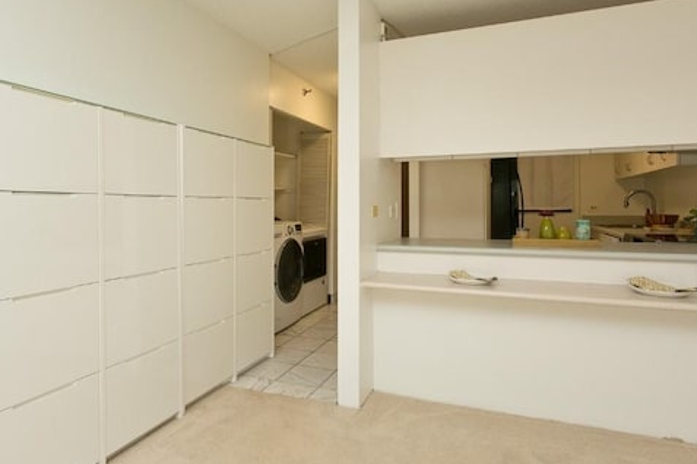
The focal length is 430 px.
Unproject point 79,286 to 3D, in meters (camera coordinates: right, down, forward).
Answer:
(-1.17, 0.24, 1.84)

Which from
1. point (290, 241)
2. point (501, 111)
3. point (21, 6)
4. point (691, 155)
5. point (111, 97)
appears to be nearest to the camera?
point (21, 6)

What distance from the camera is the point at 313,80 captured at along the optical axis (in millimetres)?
4532

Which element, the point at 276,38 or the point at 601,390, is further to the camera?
the point at 276,38

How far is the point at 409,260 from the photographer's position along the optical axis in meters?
2.86

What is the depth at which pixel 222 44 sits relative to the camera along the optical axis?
305cm

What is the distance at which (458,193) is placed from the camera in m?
4.36

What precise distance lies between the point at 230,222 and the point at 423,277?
4.37 feet

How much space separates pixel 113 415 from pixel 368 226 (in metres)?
1.69

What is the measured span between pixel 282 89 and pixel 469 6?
1.85m

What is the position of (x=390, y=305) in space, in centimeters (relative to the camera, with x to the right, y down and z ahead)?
(27, 47, 286)

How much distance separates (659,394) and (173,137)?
2952mm

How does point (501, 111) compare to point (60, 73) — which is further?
point (501, 111)

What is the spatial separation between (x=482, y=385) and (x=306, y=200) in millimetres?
3234

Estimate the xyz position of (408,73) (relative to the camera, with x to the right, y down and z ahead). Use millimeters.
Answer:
(393, -1054, 2795)

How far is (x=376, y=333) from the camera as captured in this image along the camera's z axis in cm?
290

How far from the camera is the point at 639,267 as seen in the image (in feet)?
7.83

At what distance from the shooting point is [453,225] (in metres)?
4.41

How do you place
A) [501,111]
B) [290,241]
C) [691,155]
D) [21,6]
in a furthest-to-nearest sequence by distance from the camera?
[290,241]
[691,155]
[501,111]
[21,6]

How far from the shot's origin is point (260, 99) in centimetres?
358

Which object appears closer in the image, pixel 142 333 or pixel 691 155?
pixel 142 333

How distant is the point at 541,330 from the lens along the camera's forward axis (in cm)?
257

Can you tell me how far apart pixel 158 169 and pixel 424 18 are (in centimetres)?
213
